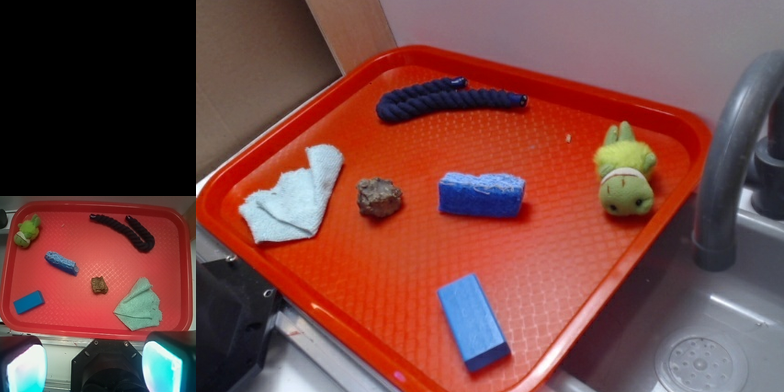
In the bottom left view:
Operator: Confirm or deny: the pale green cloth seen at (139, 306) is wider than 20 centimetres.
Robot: No.
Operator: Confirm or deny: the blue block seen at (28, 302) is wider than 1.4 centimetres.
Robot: Yes.
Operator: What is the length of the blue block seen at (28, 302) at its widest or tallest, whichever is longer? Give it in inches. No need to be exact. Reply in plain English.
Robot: The longest side of the blue block seen at (28, 302) is approximately 3 inches.
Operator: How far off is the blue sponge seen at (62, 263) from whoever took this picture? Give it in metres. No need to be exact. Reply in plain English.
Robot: From the lens, the blue sponge seen at (62, 263) is about 0.31 metres away.
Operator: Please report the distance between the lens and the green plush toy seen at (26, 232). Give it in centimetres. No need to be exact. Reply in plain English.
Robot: The camera is separated from the green plush toy seen at (26, 232) by 32 centimetres.
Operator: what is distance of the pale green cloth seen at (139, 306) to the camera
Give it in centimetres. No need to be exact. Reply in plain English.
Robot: The z-distance from the camera to the pale green cloth seen at (139, 306) is 31 centimetres.
